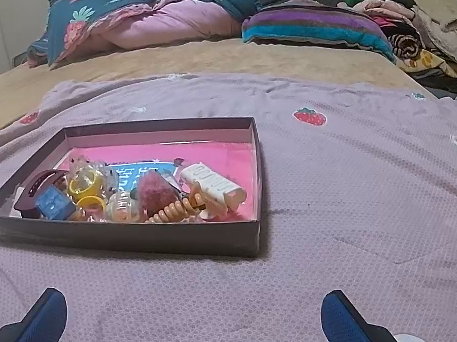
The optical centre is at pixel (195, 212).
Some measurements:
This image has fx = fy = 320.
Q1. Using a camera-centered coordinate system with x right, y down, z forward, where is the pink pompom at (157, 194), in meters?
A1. -0.033, -0.011, 0.290

